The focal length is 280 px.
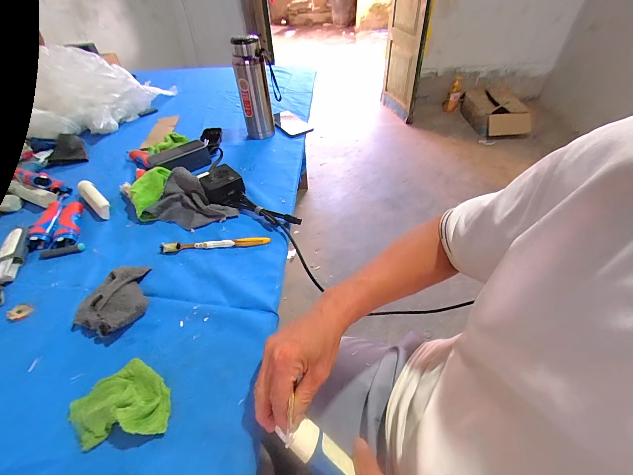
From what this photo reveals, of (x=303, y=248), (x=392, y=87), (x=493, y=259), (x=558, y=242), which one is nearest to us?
(x=558, y=242)

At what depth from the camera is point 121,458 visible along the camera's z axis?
11.76 inches

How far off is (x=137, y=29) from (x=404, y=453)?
253.3cm

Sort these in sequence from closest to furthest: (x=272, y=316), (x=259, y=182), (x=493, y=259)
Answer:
(x=493, y=259)
(x=272, y=316)
(x=259, y=182)

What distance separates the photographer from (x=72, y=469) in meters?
0.294

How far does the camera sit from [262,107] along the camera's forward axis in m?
0.758

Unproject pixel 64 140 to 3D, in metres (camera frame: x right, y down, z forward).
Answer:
(-0.649, -0.249, 0.734)

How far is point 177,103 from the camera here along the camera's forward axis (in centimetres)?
99.8

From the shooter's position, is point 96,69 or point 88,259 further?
point 96,69

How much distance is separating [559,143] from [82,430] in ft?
8.358

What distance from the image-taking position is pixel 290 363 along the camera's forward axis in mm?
284

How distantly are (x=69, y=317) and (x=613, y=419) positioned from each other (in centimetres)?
58.2

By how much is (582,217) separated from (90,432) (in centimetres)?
49.5

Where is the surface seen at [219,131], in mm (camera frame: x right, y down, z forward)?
(-274, -302, 809)

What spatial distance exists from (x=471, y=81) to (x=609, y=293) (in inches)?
93.05

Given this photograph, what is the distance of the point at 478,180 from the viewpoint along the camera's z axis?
169.5 centimetres

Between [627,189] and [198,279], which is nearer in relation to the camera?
[627,189]

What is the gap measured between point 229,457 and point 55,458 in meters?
0.187

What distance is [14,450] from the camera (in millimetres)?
309

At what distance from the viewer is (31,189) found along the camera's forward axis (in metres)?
0.594

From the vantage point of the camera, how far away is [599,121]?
1.877m

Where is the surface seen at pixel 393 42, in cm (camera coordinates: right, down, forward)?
(51.9, -131.3, 191.8)

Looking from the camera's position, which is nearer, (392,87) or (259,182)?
(259,182)
